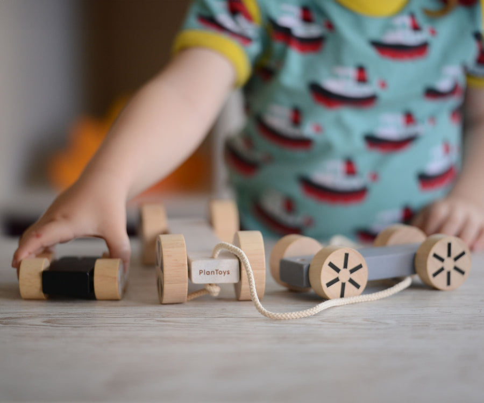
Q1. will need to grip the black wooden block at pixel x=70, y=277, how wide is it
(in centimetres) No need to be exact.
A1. 4

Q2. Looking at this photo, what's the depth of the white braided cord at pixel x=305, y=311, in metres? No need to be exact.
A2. 0.53

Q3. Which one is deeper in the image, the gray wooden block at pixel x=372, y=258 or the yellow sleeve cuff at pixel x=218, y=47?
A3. yellow sleeve cuff

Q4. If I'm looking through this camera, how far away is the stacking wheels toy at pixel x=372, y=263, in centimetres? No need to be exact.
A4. 59

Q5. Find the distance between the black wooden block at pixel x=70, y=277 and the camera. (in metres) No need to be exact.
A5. 0.58

